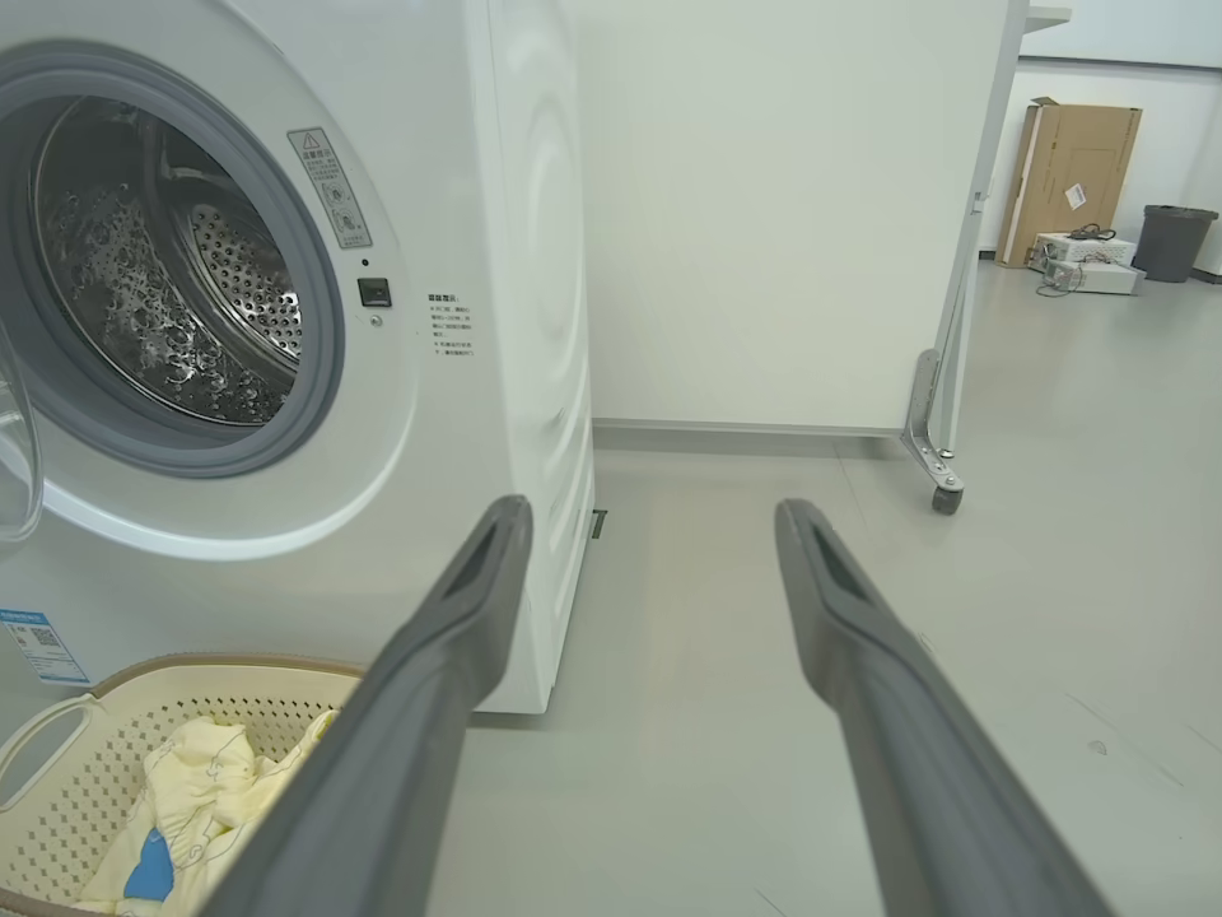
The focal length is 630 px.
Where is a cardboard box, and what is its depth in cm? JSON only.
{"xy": [1078, 138], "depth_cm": 251.2}
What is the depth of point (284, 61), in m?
0.381
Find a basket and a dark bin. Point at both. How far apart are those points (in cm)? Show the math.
Basket: at (26, 842), depth ≈ 45.6 cm
Dark bin: at (1174, 224), depth ≈ 239.8 cm
Gap in the image plane ≈ 295.7 cm
Depth gap = 239.8 - 45.6 = 194.2 cm
Distance = sqrt(gap in the image plane^2 + depth gap^2) = sqrt(295.7^2 + 194.2^2) = 353.8 cm
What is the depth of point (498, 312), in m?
0.451
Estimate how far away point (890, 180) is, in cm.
95.1
